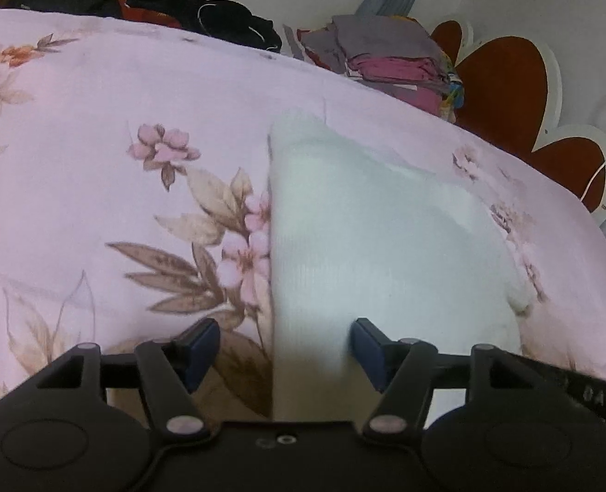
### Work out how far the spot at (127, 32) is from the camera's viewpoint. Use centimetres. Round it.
Maybe 31 centimetres.

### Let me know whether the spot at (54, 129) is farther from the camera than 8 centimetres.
Yes.

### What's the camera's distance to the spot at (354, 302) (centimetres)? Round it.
It's 17 centimetres away.

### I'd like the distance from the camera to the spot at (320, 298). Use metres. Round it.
Around 0.17 metres.

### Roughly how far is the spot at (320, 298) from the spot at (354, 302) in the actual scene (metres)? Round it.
It's about 0.02 metres.

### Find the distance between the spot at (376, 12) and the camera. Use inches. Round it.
It's roughly 60 inches from the lens.

